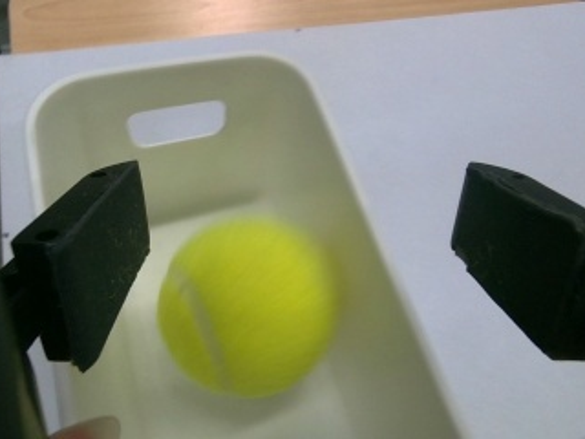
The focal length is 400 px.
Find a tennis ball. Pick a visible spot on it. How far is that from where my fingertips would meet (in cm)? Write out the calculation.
Where the fingertips would meet: at (293, 202), depth: about 10.8 cm
Tennis ball: at (247, 302), depth: about 13.9 cm
Forward = object depth - fingertip depth = 13.9 - 10.8 = 3.1 cm
Right of the fingertips: about -1.5 cm
Down from the fingertips: about 3.4 cm
Total distance = sqrt(forward^2 + right^2 + down^2) = sqrt(3.1^2 + (-1.5)^2 + 3.4^2) = 4.8 cm
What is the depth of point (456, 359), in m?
0.202
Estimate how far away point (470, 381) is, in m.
0.198
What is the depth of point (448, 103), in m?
0.282
